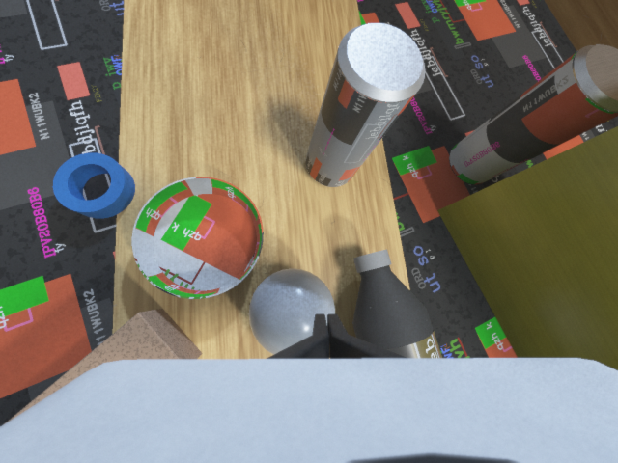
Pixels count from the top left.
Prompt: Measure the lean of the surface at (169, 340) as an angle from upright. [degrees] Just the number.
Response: 1

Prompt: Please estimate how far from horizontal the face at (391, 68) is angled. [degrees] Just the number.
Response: 0

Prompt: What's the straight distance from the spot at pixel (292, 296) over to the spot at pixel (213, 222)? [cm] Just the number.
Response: 11.2

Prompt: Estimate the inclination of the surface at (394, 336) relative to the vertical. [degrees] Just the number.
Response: 67

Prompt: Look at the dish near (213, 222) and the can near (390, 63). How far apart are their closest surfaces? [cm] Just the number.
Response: 6.6

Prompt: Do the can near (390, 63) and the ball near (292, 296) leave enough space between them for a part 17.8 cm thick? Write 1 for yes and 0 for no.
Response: 0

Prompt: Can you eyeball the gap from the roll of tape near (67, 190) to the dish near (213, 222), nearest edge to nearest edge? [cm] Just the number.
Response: 2.6

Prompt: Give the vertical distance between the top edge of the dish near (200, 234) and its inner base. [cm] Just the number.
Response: 2.4

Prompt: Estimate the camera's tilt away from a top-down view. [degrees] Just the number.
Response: 15

